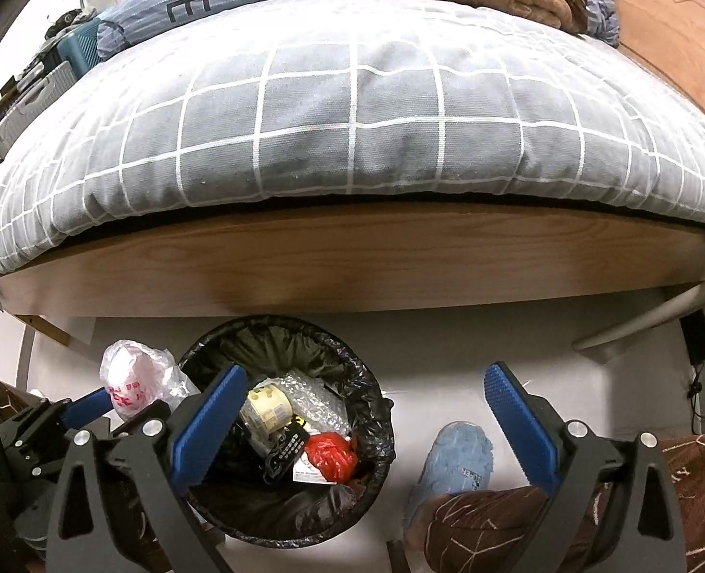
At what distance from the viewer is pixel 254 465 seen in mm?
393

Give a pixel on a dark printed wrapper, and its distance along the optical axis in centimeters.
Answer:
[284, 452], 40.0 centimeters

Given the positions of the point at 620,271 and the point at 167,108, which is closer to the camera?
the point at 167,108

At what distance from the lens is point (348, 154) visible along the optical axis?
14.1 centimetres

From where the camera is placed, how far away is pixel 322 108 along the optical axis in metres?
0.130

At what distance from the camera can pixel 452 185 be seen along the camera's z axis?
0.155 metres

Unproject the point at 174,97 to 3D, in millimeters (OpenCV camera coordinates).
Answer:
(-112, -116, 130)

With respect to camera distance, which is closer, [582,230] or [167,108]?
[167,108]

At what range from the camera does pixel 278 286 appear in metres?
0.287

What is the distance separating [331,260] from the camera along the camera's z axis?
24.8 cm

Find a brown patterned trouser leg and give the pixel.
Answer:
(489, 529)

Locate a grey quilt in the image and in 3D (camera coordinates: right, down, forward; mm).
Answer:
(361, 116), at (4, -87, 132)

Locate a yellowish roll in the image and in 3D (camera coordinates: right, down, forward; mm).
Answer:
(268, 406), at (-130, 182, 410)

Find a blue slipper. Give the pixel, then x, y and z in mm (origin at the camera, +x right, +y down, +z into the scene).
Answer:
(457, 461), at (177, 303, 422)

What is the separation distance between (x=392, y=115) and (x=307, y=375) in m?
0.408

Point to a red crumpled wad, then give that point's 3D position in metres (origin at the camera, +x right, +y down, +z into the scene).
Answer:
(330, 457), at (-0.034, 0.238, 0.363)

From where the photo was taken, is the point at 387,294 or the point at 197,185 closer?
the point at 197,185

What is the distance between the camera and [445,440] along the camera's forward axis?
45.8 centimetres

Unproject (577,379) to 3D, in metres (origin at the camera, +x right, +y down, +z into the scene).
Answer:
(0.512, 0.216, 0.507)

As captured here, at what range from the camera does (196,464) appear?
6.6 centimetres

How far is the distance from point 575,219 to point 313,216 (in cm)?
21.5

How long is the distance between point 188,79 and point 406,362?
0.553 metres

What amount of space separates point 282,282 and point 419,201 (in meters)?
0.153
